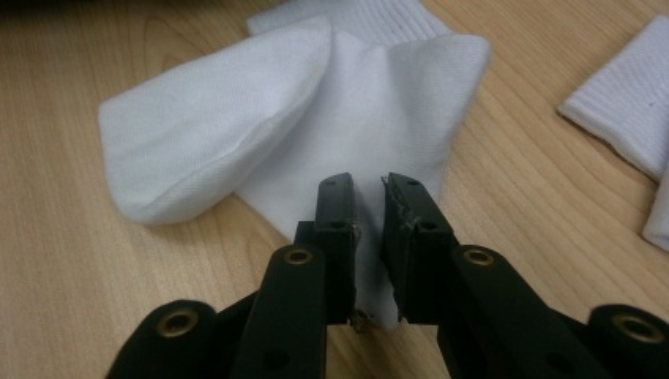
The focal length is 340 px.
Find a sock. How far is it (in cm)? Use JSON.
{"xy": [237, 135], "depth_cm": 9.4}
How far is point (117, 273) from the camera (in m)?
0.107
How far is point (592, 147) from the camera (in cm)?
13.0
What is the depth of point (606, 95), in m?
0.129
